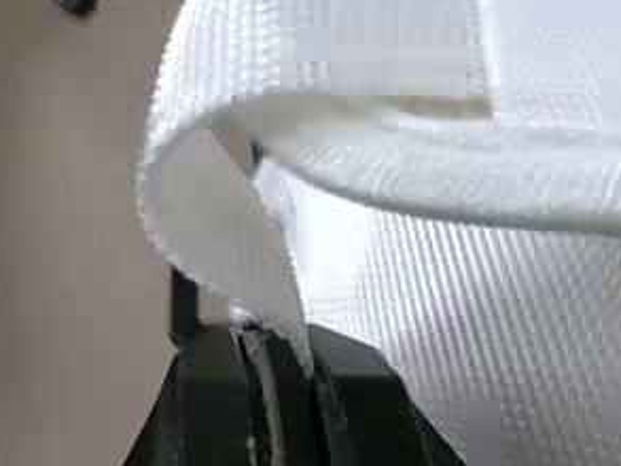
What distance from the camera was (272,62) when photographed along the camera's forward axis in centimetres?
6.9

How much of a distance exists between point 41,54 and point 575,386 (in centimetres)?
19.4

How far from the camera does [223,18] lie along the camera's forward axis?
73mm

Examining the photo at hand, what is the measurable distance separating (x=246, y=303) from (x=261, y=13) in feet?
0.09

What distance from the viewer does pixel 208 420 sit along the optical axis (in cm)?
6.6

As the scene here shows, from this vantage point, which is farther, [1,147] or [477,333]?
[1,147]

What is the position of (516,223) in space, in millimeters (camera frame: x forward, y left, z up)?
(69, -16, 1)

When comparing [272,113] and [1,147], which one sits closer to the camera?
[272,113]

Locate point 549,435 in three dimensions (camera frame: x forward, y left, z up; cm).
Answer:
(10.0, -2.8, -2.4)

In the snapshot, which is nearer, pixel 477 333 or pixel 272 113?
pixel 272 113

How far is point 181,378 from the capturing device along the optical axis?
0.07m

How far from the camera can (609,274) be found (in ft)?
0.32

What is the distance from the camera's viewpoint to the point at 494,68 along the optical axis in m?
0.07

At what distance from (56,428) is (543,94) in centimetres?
15.7

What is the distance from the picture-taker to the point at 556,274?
4.03 inches

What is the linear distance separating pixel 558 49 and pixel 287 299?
3.4 centimetres

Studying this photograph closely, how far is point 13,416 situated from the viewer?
0.662 ft
